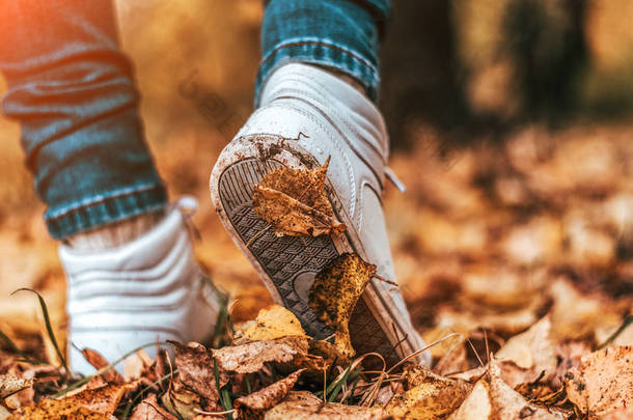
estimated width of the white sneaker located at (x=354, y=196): 11.9 centimetres.
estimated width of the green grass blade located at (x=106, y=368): 0.4 centimetres.
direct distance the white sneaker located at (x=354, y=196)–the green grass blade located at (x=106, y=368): 23.1 centimetres.
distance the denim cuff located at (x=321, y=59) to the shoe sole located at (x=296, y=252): 15.7 centimetres.
